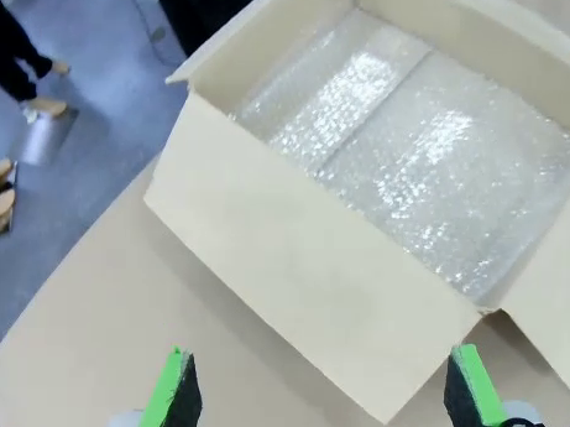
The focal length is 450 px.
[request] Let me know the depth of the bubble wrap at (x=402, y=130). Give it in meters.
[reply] 0.48m, roughly.
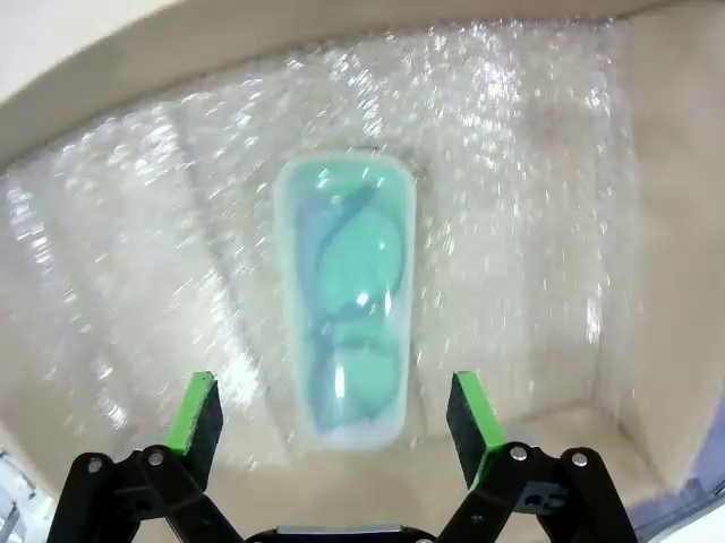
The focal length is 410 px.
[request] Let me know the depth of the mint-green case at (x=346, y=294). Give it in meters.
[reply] 0.19m, roughly.
